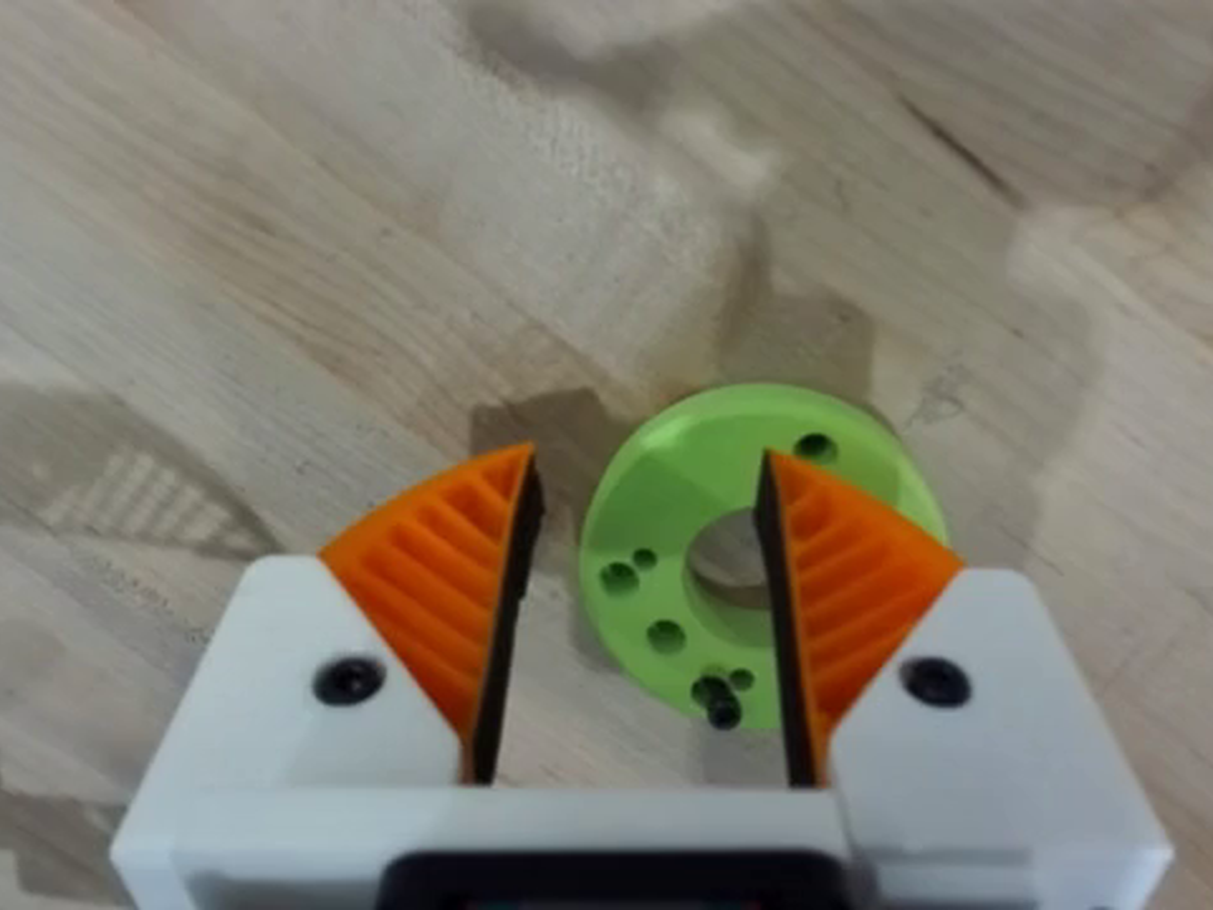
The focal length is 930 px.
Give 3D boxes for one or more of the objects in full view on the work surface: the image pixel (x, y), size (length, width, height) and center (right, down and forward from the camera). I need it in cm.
1. green plastic disc: [693, 463], [8.6, 7.0, 2.1], [3.2, 1.9, 22.7] cm

